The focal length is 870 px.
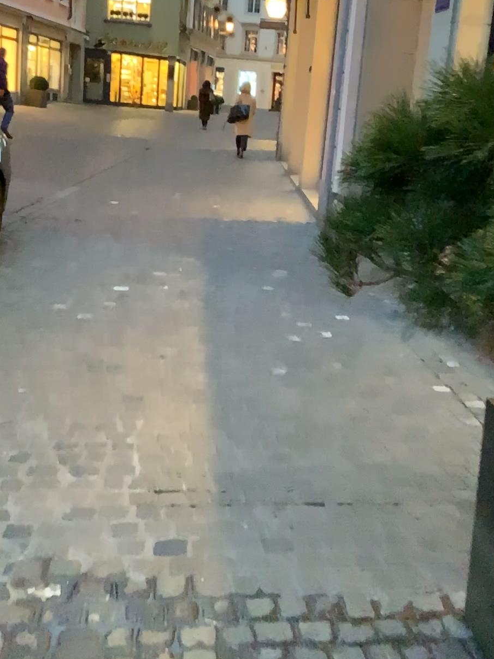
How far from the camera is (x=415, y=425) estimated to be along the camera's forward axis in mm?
3546

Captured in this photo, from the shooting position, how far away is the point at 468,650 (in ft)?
7.03

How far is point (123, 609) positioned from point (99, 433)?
3.78ft

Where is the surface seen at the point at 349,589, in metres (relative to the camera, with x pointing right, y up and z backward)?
(0.27, -0.69, -2.37)

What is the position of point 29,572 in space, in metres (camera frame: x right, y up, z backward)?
(-0.57, -0.64, -2.38)

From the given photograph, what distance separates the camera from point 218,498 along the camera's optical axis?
284cm

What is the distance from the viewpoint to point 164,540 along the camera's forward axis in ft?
8.44

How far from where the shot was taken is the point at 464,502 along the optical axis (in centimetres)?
286

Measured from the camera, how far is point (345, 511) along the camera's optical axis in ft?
9.20

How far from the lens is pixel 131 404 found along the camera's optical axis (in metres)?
3.64

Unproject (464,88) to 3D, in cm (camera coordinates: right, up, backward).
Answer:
(43, 48, -168)

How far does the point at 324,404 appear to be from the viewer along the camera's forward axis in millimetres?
3754

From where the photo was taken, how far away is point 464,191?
1.64 m

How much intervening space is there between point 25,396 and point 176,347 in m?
0.97
